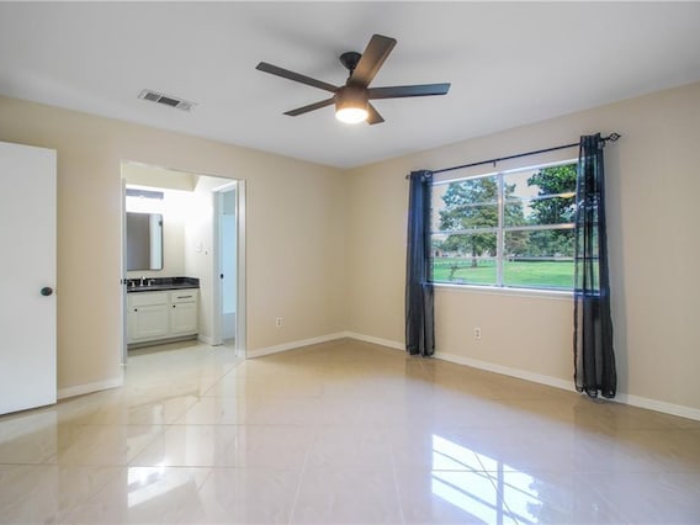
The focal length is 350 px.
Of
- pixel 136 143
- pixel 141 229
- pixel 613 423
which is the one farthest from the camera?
pixel 141 229

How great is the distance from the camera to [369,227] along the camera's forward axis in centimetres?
508

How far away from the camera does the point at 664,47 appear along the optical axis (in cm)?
223

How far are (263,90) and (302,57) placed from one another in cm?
57

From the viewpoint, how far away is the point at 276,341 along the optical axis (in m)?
4.56

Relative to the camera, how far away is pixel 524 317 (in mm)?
3585

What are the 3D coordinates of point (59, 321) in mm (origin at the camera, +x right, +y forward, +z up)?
(-2487, 2991, -501)

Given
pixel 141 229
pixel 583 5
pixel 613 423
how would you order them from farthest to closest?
pixel 141 229, pixel 613 423, pixel 583 5

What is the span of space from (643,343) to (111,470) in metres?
3.91

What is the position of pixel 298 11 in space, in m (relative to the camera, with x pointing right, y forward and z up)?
(-0.27, 1.87, 1.32)

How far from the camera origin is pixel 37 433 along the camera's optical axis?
243 cm

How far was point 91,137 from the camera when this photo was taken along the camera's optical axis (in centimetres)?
313

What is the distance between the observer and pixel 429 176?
4.26 meters

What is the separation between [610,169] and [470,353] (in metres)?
2.22

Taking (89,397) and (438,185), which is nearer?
(89,397)

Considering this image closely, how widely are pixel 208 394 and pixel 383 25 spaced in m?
3.12

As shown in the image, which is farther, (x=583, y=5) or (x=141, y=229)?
(x=141, y=229)

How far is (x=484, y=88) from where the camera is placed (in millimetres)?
2746

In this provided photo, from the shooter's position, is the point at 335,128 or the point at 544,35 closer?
the point at 544,35

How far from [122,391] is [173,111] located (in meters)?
2.56

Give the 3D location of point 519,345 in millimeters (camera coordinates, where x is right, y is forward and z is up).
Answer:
(1712, 3617, -841)

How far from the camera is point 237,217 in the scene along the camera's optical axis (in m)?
4.33

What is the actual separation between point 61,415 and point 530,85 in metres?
4.39
